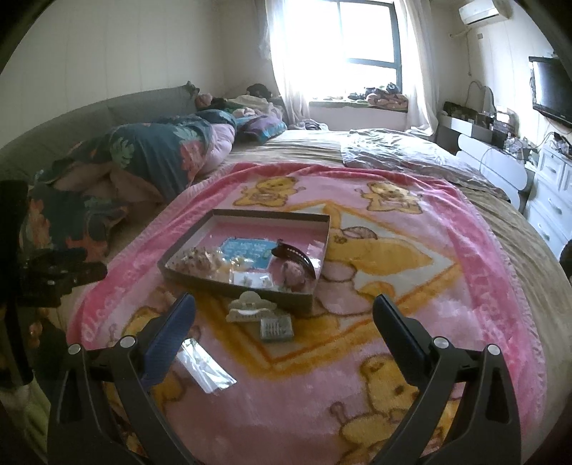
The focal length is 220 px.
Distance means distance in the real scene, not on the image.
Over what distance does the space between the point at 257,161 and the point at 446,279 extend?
3.005 ft

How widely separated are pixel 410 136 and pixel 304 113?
1.518 m

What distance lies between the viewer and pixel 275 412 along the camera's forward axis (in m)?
0.188

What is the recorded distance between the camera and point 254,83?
2382 mm

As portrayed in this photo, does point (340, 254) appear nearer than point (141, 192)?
Yes

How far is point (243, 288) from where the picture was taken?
31.3cm

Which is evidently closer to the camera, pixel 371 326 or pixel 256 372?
pixel 256 372

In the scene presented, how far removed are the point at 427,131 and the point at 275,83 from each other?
2.003m

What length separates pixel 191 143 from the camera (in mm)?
672

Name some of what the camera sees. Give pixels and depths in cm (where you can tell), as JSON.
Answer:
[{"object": "bed", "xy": [411, 150], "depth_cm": 105.5}, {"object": "small grey comb", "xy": [275, 327], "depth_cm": 27.2}, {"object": "clear plastic bag", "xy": [206, 365]}, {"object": "small earring card", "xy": [256, 279], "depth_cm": 35.2}]

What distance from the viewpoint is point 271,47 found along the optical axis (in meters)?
1.982

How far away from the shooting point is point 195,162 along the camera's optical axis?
2.236ft

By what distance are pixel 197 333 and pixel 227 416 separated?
0.438 feet

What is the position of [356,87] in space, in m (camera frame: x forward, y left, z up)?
(2.385, -1.001, 2.015)

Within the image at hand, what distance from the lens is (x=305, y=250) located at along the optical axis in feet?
1.400

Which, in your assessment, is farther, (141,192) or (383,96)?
(383,96)

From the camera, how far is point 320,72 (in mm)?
2360

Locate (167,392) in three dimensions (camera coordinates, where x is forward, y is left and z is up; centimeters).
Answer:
(20.3, 15.3, -20.7)
